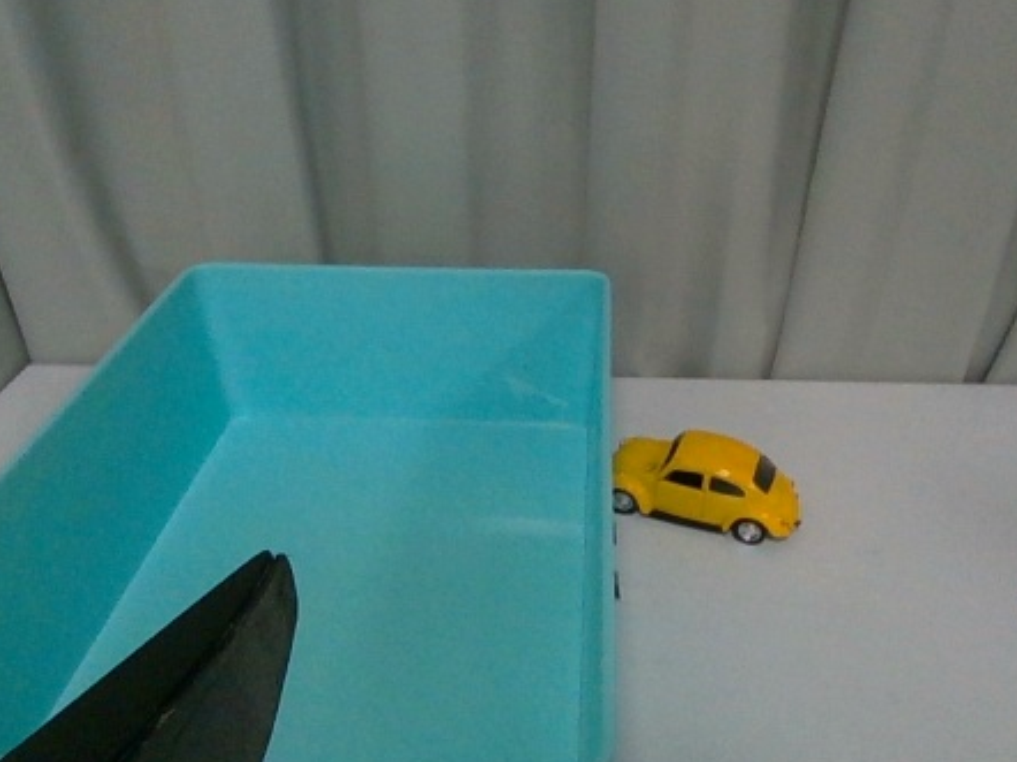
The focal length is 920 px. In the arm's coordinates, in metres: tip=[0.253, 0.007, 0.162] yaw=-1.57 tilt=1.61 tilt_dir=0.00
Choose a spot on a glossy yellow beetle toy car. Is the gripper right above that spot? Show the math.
Glossy yellow beetle toy car: pixel (707, 484)
Spot straight below the gripper: below the picture
Gap right in the picture: about 0.070 m
Gap up in the picture: about 0.310 m
Picture right, in the arm's axes = (cos(yaw), sin(yaw)) = (cos(-1.57), sin(-1.57)) = (0.001, -1.000)
Picture up, in the arm's axes = (-sin(yaw), cos(yaw)) = (1.000, 0.001)
Move = gap right * picture right + gap up * picture up = 0.070 * (0.001, -1.000) + 0.310 * (1.000, 0.001) = (0.310, -0.070) m
New position = tip + move = (0.253, 0.007) + (0.310, -0.070) = (0.563, -0.063) m
Length of the move = sqrt(0.310^2 + (-0.070)^2) = 0.318 m
Lined up (within 0.02 m)? 0.318 >= 0.02, so no
